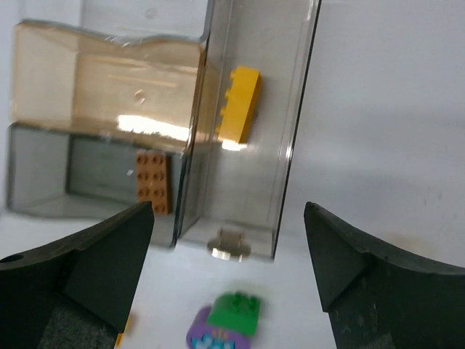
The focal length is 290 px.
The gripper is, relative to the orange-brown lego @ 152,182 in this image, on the right.
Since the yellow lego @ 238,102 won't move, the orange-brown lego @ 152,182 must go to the right in the image to meet it.
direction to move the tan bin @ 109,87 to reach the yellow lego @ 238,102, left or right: right
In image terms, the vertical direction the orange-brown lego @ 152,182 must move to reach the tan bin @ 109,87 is up.
